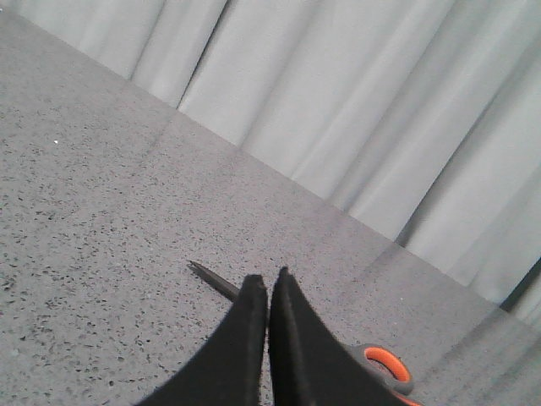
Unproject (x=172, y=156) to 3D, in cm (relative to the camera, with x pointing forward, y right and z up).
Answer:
(43.9, -10.5, 3.2)

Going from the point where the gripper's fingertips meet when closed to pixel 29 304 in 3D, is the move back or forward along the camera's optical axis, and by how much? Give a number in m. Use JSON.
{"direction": "forward", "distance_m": 0.076}

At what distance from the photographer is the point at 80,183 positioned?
0.979 ft

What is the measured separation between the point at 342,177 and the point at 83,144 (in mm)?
391

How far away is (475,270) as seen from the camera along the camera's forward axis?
2.264 ft

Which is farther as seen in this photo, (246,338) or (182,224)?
(182,224)

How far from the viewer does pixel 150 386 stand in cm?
19.3

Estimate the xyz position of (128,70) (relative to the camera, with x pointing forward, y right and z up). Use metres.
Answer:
(0.572, -0.194, 0.158)

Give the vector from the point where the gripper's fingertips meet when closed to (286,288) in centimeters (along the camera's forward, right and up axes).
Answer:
(-1.4, 0.4, 0.8)

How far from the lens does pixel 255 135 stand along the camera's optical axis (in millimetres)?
627

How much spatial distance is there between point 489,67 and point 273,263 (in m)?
0.43

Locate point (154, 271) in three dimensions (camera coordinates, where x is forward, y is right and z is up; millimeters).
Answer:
(262, -73, -54)

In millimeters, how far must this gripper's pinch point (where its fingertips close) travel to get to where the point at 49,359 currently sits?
117

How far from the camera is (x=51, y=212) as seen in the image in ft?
0.83

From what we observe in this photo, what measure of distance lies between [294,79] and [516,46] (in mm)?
304

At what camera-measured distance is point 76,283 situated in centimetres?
21.8

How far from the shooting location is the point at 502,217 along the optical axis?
647mm

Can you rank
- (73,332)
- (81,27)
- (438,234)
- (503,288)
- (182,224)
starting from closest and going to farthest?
(73,332)
(182,224)
(81,27)
(438,234)
(503,288)

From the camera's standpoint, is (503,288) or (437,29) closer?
(437,29)

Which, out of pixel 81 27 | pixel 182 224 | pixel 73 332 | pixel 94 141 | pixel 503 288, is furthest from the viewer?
pixel 503 288

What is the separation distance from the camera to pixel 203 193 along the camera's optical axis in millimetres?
404

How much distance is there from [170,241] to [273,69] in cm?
35.0

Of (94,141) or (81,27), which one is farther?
(81,27)

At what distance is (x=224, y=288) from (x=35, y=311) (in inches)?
4.73

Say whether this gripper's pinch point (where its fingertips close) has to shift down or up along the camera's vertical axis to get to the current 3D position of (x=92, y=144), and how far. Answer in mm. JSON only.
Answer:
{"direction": "up", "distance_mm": 69}

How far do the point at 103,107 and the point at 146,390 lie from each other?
12.99 inches

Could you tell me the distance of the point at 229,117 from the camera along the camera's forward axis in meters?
0.60
